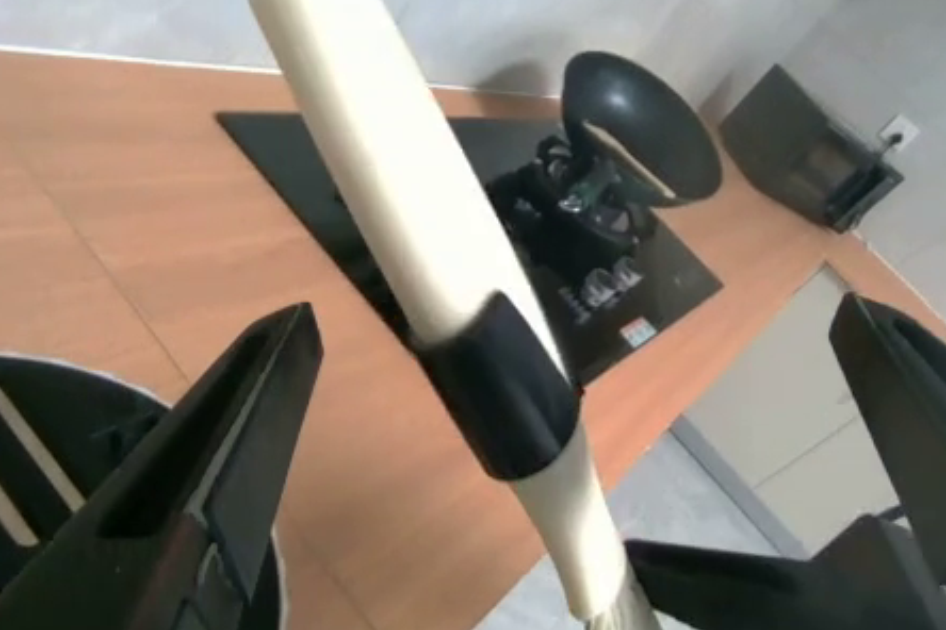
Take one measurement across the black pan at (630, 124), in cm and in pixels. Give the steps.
Real span ≈ 26.6 cm
Edge pixels: (568, 65), (704, 196)
Span in pixels = √((704 − 568)² + (196 − 65)²) = 189 px
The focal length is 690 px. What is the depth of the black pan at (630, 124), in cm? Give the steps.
Depth = focal length × real span ÷ span in pixels = 690 × 26.6 ÷ 189 = 97.1 cm
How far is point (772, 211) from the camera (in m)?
1.668
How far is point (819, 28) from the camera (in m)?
1.935
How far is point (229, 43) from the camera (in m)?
0.690
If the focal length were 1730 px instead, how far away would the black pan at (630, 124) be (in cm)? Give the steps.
Depth = focal length × real span ÷ span in pixels = 1730 × 26.6 ÷ 189 = 243.5 cm
